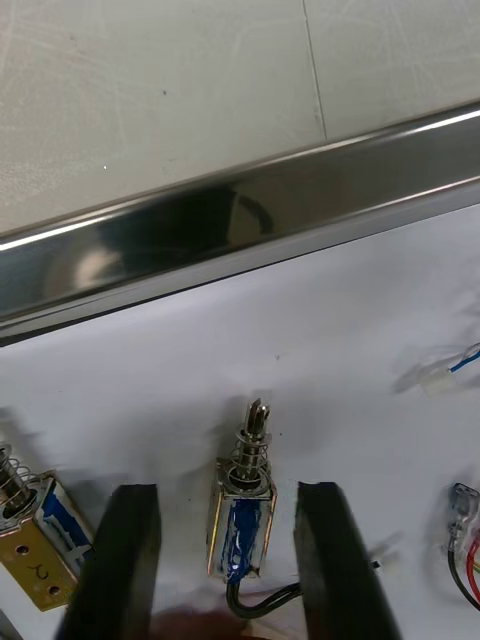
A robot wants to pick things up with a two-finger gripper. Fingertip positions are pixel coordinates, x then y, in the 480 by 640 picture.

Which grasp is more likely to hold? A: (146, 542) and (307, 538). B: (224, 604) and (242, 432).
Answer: A

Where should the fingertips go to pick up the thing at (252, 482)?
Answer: [[167, 541], [303, 512]]

